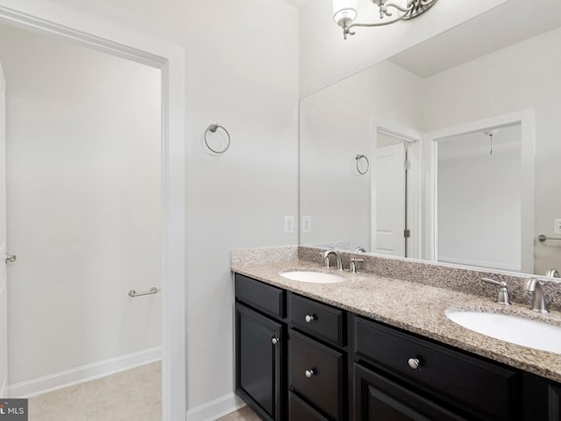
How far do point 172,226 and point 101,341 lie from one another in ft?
4.35

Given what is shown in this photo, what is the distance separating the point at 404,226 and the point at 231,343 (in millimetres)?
1239

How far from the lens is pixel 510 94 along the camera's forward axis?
1195 mm

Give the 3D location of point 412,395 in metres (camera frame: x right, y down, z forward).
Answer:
(0.40, 0.56, 0.90)

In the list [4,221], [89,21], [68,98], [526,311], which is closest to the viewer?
[526,311]

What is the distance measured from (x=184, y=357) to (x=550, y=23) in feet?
7.22

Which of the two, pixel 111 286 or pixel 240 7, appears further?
pixel 111 286

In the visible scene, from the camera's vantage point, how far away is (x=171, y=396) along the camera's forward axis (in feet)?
5.26

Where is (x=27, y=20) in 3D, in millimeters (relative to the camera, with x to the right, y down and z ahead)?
(-1078, -809, 1248)

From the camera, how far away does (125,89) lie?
7.60 feet

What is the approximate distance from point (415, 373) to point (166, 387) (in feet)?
4.40

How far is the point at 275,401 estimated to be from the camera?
148 centimetres

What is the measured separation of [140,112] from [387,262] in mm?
2158

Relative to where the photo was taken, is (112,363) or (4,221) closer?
(4,221)

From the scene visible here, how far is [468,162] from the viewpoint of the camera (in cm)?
135

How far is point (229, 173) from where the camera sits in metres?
1.81

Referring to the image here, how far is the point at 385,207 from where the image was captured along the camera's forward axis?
1732 mm

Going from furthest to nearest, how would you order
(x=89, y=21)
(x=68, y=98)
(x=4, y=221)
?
(x=68, y=98) → (x=4, y=221) → (x=89, y=21)

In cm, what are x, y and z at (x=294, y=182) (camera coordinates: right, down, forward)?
(10, -20, 212)

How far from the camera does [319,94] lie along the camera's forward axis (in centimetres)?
202

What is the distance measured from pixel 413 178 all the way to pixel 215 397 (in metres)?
1.68

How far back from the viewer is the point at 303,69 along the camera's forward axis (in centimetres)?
211

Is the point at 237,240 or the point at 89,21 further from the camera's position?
the point at 237,240
